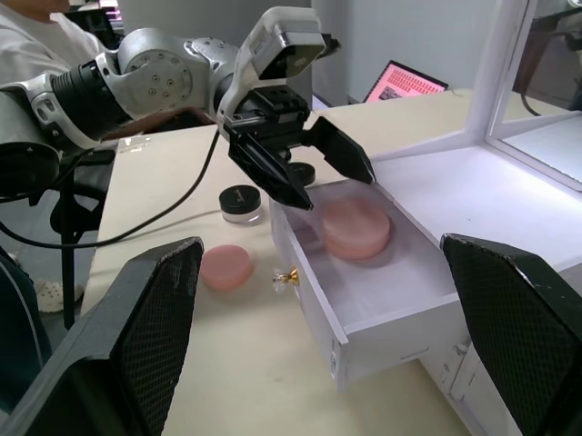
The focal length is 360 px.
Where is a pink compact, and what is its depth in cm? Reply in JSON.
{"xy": [355, 222], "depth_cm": 28.0}
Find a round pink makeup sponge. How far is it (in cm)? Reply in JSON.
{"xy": [227, 265], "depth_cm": 36.3}
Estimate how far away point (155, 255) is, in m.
0.078
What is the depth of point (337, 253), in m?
0.276
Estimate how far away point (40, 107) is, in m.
0.277
